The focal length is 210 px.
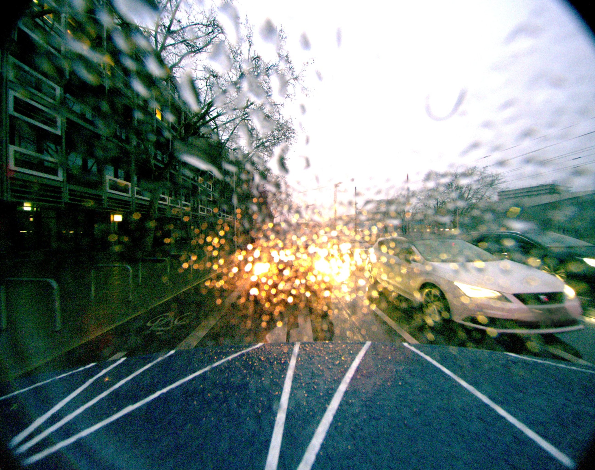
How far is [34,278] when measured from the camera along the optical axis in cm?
767

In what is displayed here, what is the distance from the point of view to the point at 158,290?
6.42 meters

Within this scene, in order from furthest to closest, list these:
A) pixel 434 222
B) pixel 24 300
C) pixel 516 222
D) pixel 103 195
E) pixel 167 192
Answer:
pixel 434 222 → pixel 516 222 → pixel 167 192 → pixel 103 195 → pixel 24 300

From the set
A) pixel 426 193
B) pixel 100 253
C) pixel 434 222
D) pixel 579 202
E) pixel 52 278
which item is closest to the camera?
pixel 52 278

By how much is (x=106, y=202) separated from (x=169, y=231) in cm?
984

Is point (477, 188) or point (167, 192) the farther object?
point (477, 188)

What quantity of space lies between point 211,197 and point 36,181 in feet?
77.6

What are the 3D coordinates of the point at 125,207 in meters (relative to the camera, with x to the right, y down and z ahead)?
(-13.25, -2.30, 16.02)

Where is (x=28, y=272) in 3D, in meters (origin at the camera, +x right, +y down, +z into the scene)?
(-11.16, 1.45, 8.64)

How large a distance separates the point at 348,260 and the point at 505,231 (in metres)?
49.8

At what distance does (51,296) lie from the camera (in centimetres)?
567

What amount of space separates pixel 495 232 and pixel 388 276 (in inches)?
2168

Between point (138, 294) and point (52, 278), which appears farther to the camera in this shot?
point (52, 278)

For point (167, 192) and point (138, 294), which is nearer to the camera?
point (138, 294)

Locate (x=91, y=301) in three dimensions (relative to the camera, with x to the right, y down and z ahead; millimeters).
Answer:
(-5298, 1632, 5328)

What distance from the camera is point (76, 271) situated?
29.8 ft

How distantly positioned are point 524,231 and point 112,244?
196 ft

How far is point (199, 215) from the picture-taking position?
94.7ft

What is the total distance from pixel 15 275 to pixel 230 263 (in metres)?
8.02

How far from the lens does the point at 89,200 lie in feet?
46.2

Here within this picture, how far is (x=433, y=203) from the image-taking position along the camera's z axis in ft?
184

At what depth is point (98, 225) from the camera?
65.7 ft

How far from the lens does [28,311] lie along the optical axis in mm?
4569
